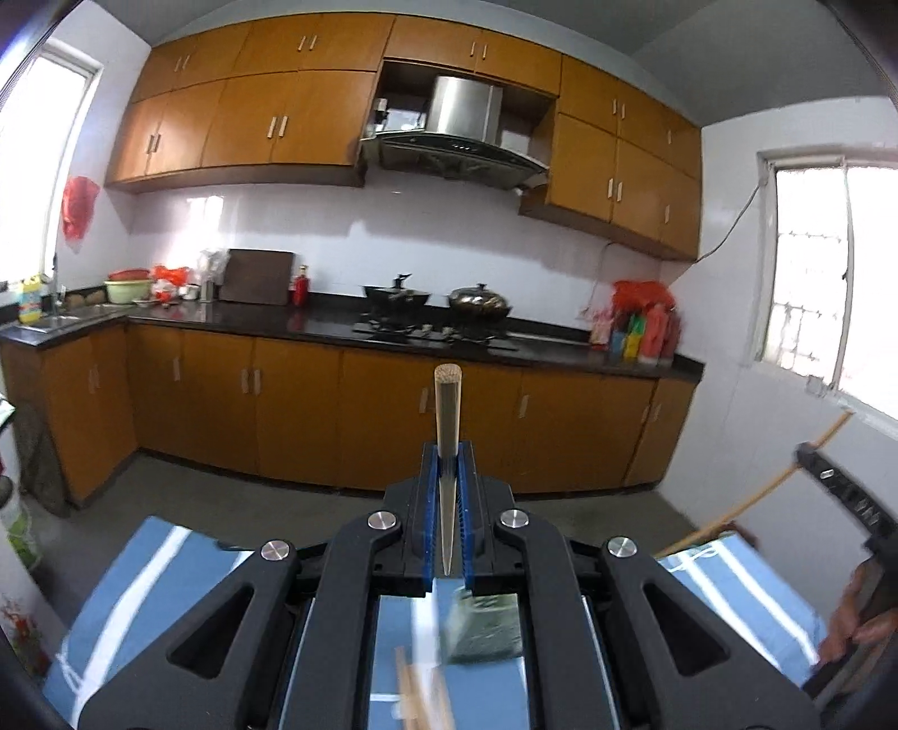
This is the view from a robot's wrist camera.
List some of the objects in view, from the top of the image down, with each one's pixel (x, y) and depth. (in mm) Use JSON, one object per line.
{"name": "range hood", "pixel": [457, 139], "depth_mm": 1246}
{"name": "dark cutting board", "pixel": [262, 277], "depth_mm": 1626}
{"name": "red plastic bag", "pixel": [178, 277], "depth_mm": 1489}
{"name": "red bottle", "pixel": [300, 294], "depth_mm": 1675}
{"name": "red plastic bag", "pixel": [628, 296], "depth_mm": 1902}
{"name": "steel pot", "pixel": [398, 301], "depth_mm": 1454}
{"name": "steel pot", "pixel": [477, 305], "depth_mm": 1551}
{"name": "red bottle", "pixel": [657, 325], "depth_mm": 1718}
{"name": "gas stove", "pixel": [381, 329], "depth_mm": 1494}
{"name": "red bottle", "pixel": [673, 334], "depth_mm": 1793}
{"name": "yellow bottle", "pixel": [632, 342], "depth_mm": 1888}

